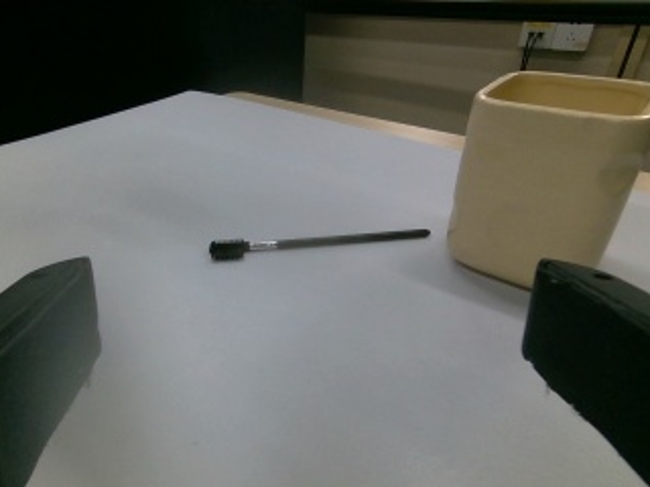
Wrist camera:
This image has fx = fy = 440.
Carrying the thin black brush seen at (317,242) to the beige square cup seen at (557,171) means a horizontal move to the right in the frame.
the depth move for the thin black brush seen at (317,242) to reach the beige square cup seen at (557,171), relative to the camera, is closer
